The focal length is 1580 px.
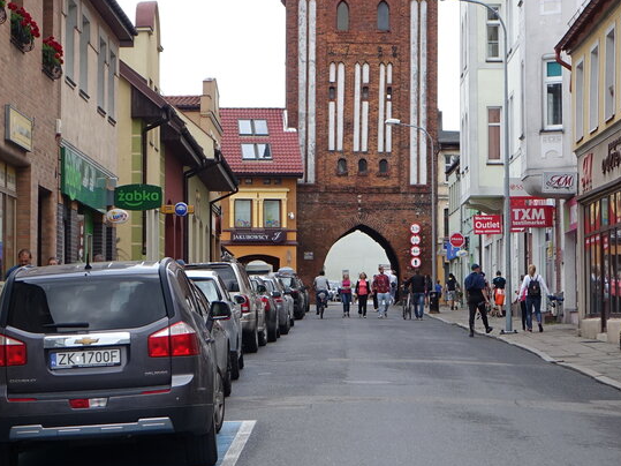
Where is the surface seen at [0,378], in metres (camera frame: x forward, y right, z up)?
(11.38, -2.22, -1.04)

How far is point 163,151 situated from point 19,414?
31462mm

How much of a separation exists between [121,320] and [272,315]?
894 inches

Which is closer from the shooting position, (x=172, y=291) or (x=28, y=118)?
(x=172, y=291)

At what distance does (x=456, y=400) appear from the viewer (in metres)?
17.1

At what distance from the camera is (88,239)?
30.4m

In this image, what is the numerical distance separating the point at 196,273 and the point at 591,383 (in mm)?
6287

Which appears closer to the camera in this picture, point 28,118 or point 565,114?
point 28,118

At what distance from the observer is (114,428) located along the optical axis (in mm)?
11344

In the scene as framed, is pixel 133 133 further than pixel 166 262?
Yes

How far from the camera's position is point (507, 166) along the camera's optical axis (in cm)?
3908

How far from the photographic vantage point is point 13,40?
22.9 m

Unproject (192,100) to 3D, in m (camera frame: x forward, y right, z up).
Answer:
(60.91, -4.53, 5.09)

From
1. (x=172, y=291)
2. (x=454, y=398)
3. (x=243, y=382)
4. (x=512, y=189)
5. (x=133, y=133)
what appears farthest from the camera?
(x=512, y=189)

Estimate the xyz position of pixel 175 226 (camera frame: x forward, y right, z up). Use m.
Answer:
(47.72, -4.06, 0.19)

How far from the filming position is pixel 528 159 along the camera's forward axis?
133 feet

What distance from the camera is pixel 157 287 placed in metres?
11.8

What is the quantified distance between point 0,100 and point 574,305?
2181cm

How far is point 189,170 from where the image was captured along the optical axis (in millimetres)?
49753

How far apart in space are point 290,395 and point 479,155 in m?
38.3

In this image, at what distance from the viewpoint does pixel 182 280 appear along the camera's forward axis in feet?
41.4

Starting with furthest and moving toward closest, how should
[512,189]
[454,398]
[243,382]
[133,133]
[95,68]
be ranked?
1. [512,189]
2. [133,133]
3. [95,68]
4. [243,382]
5. [454,398]

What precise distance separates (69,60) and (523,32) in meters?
17.5
